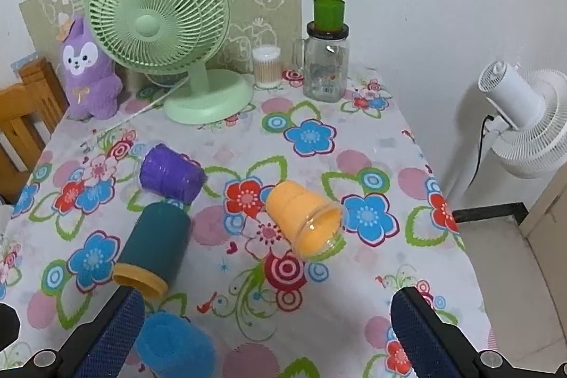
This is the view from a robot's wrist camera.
> In image coordinates where y increases downward, which object has the smaller y value: the orange cup or the white fan seen at column 540, row 127?
The white fan.
> Imagine showing someone this image flipped left-to-right; which object would they see farther right, the orange cup or the green fan seen at column 158, row 12?
The green fan.
> In a frame centered on the green fan seen at column 158, row 12 with image x pointing right, is the x coordinate of the white fan seen at column 540, row 127 positive or negative?
Positive.
> Wedging a spacer between the orange cup and the white fan seen at column 540, row 127, should it be placed just left or right of the orange cup in the image?
Right.
